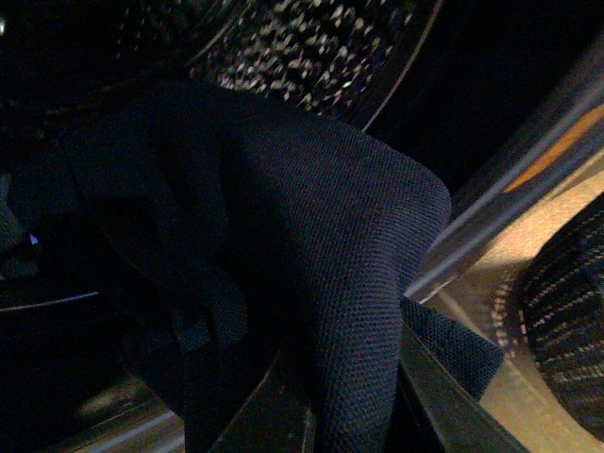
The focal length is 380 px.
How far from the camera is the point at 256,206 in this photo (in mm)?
87

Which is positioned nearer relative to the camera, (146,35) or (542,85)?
(542,85)

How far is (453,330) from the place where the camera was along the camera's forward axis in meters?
0.098

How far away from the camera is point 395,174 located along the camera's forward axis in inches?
3.29

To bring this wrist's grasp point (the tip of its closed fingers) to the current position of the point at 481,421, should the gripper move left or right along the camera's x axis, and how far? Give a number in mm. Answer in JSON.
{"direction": "right", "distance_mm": 19}

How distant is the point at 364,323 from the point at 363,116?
316 mm

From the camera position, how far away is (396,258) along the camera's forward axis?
75mm

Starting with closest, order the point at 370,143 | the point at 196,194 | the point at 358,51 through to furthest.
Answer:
the point at 370,143 → the point at 196,194 → the point at 358,51

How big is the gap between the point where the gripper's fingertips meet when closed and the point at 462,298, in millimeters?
556

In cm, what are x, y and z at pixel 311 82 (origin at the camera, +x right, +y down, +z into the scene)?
(1.2, -17.6, 44.3)

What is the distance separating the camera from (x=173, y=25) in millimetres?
481

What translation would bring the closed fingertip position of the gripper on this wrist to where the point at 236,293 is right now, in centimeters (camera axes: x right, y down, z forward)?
(-2.8, -0.2, 0.0)

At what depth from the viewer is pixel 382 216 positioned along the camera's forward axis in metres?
0.074

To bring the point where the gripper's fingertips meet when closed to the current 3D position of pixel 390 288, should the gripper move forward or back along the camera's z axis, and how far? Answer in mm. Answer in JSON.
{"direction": "back", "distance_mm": 32}

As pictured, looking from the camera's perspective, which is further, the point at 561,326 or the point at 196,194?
the point at 561,326

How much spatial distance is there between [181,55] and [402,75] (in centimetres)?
34.8

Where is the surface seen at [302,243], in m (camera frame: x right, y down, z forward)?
(0.000, 0.002, 0.072)

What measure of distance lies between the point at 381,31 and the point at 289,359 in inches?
15.12

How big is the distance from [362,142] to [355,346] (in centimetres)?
5.0

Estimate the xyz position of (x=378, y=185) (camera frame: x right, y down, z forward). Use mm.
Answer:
(16, -10, 80)

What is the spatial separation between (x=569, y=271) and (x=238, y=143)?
51.1cm

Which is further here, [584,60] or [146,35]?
[146,35]

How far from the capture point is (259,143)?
0.091m

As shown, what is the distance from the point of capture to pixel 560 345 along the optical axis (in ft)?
1.563

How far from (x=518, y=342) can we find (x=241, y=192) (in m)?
0.601

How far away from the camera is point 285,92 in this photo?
1.534ft

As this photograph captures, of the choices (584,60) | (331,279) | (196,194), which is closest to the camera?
(331,279)
